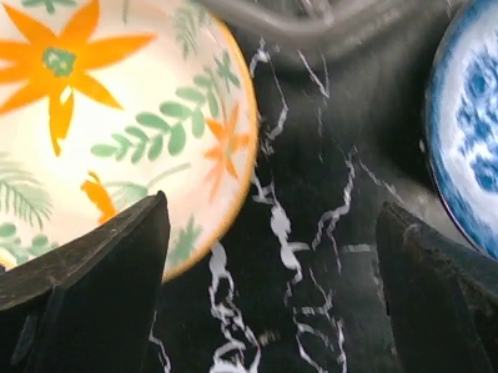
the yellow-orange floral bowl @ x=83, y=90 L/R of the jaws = left
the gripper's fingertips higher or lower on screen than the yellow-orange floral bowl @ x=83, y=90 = lower
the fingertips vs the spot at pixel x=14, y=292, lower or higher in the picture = higher
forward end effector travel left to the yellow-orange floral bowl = 7 cm
